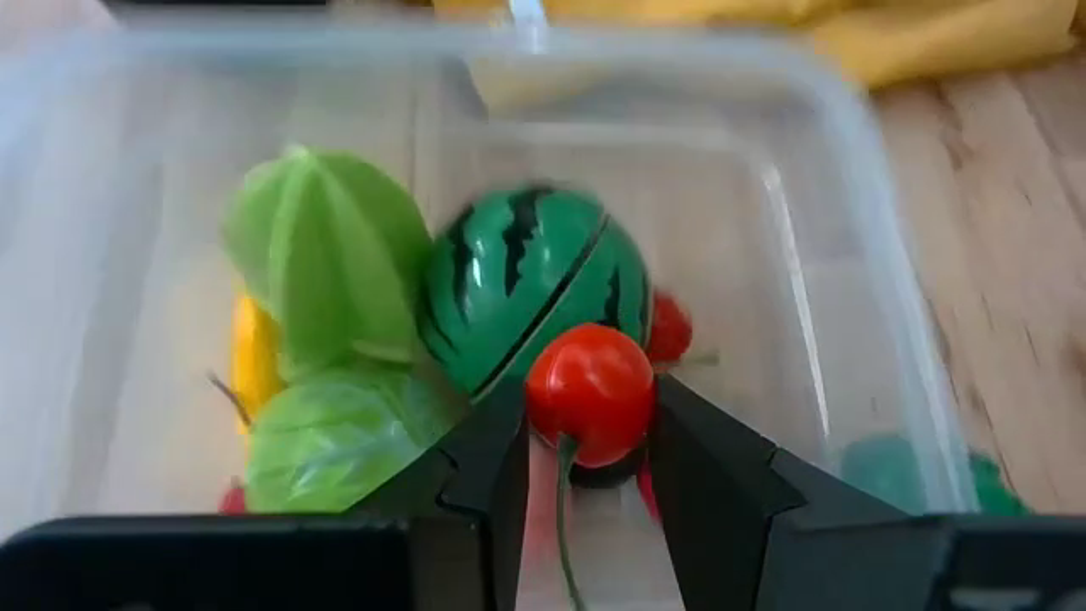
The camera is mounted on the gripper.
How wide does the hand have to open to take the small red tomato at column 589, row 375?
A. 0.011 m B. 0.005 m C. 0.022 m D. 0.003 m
C. 0.022 m
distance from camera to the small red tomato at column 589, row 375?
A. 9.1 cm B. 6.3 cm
A. 9.1 cm
